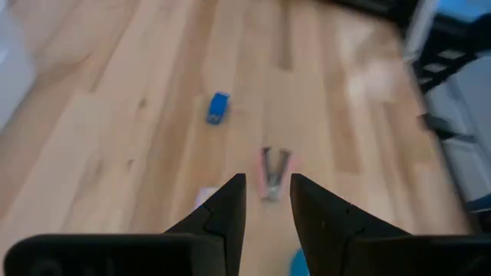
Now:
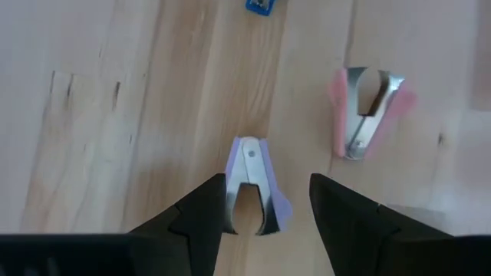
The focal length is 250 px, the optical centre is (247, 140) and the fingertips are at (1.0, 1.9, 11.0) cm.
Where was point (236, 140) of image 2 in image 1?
[202, 189]
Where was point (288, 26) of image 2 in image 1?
[229, 130]
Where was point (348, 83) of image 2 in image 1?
[264, 156]
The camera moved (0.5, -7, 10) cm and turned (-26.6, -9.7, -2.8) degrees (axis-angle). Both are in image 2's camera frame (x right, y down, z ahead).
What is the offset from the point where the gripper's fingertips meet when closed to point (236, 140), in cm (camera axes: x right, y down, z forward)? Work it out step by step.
In image 1: (202, 189)
Lens distortion: small
With the camera's turn undone = (202, 189) rotated by (26.6, 9.7, 2.8) degrees = (246, 69)
Disparity in y = 69 − 140 = -71 px
Pixels from centre = 69 − 140 = -71 px
Depth = (focal length × move down − pixels from centre × move ahead) / disparity = (250 × (-7) − (-71) × 10) / (-71) = (-1750 − (-710)) / (-71) = -1040 / (-71) = 14.6 cm
Right of the camera = (x − centre x) × depth / focal length = (236 − 247) × 14.6 / 250 = -0.6 cm
Down from the camera = (y − centre y) × depth / focal length = (140 − 140) × 14.6 / 250 = 0.0 cm
Offset = (right, down, depth) − fingertips = (-0.6, 0.0, 14.6) − (1.0, 1.9, 11.0) = (-1.6, -1.9, 3.6) cm
Between the fingers? no
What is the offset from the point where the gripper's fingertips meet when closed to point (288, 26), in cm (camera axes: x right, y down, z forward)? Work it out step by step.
In image 1: (229, 130)
Lens distortion: small
With the camera's turn undone = (229, 130) rotated by (26.6, 9.7, 2.8) degrees = (276, 2)
Disparity in y = 2 − 26 = -24 px
Pixels from centre = 2 − 140 = -138 px
Depth = (focal length × move down − pixels from centre × move ahead) / disparity = (250 × (-7) − (-138) × 10) / (-24) = (-1750 − (-1380)) / (-24) = -370 / (-24) = 15.4 cm
Right of the camera = (x − centre x) × depth / focal length = (288 − 247) × 15.4 / 250 = 2.5 cm
Down from the camera = (y − centre y) × depth / focal length = (26 − 140) × 15.4 / 250 = -7.0 cm
Offset = (right, down, depth) − fingertips = (2.5, -7.0, 15.4) − (1.0, 1.9, 11.0) = (1.5, -8.9, 4.4) cm
Between the fingers? no
